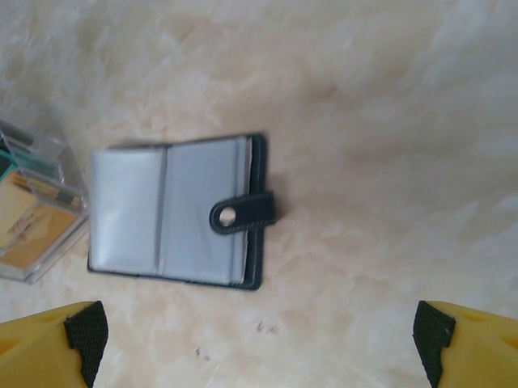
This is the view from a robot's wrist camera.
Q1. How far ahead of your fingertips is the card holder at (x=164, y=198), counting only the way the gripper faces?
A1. 5.7 in

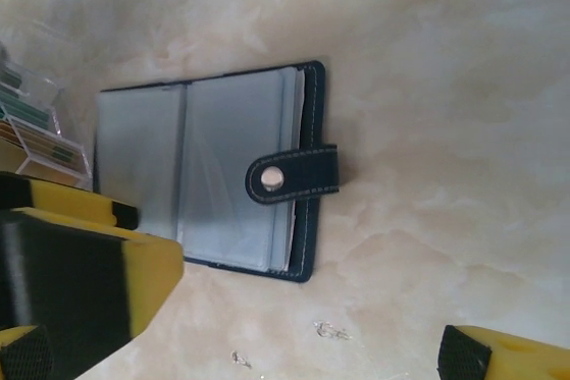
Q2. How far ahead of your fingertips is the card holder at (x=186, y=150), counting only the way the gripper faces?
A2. 5.6 in

